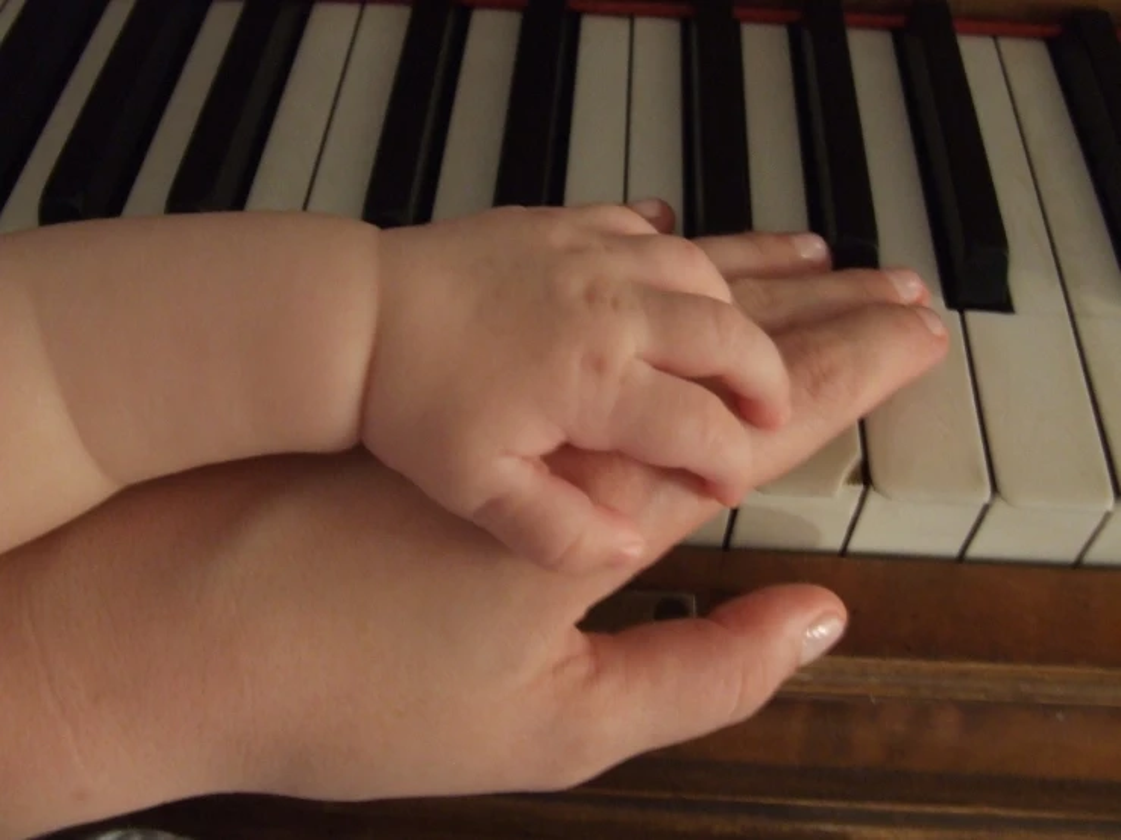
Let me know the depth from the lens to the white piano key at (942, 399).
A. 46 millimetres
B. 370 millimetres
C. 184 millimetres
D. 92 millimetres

B.

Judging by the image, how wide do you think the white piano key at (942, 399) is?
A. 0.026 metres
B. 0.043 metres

A.

